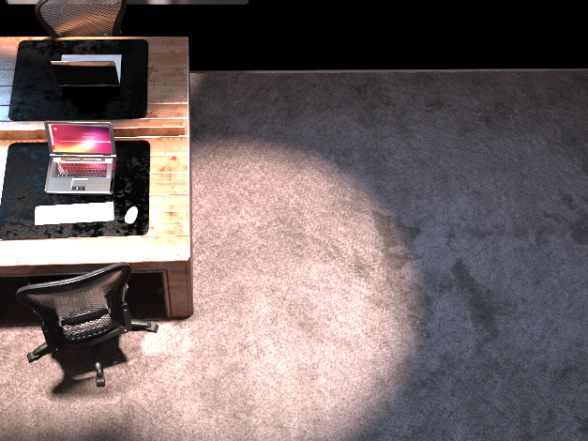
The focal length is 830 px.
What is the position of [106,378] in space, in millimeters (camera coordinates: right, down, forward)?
(-1131, 951, 5038)

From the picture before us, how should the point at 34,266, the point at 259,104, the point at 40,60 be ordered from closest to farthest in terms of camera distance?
the point at 34,266, the point at 40,60, the point at 259,104

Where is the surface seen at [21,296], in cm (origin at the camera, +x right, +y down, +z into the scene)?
(-139, 38, 424)

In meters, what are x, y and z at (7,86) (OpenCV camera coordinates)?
(-1.82, -0.85, 5.25)

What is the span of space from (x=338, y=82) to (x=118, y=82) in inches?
75.4

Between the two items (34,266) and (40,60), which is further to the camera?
(40,60)

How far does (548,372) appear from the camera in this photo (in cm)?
527

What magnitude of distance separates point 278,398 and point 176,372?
2.09 ft

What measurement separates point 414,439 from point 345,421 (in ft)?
1.37

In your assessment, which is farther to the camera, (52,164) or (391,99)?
(391,99)

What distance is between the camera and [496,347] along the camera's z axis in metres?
5.34

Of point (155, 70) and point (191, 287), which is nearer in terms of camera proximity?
point (191, 287)

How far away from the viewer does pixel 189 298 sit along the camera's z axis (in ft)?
16.7

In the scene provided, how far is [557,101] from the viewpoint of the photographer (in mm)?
6522

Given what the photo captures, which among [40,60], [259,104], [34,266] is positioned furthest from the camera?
[259,104]

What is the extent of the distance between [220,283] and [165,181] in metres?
0.85

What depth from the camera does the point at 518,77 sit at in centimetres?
662

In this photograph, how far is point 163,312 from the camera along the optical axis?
5291 mm

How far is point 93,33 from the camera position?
5.64m

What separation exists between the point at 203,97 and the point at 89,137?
1566 millimetres

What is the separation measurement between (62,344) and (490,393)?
258 centimetres

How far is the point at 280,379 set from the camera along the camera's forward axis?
511cm

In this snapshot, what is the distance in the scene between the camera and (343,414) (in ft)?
16.5
